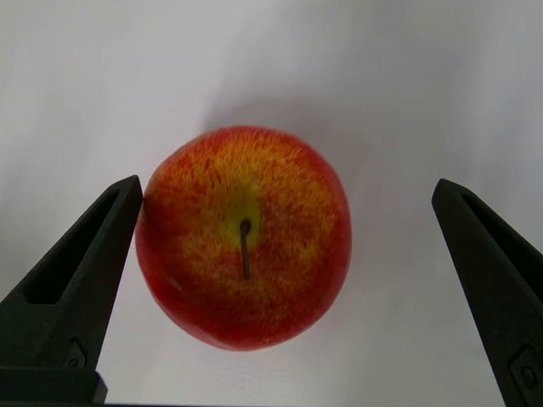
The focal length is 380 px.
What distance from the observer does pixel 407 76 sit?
22.4cm

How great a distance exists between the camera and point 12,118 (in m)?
0.205

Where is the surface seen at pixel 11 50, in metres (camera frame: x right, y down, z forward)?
(-0.150, -0.088, 0.208)

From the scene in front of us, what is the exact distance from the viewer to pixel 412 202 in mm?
216

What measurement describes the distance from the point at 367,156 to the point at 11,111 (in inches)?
8.01

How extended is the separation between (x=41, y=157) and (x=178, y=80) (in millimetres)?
88

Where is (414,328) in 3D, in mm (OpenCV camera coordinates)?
(77, 68, 208)

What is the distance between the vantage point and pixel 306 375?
0.200m

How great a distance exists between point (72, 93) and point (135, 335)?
0.457 ft

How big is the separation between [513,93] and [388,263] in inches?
4.97

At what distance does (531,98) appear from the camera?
228mm

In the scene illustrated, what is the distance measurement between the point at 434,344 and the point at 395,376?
0.028 metres

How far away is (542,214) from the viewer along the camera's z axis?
220 mm

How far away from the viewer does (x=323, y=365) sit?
0.201 meters

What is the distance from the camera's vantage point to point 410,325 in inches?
8.18

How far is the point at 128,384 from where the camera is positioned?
191 mm

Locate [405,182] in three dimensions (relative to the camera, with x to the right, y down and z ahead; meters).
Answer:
(0.075, -0.012, 0.217)

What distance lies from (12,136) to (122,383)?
0.149 meters
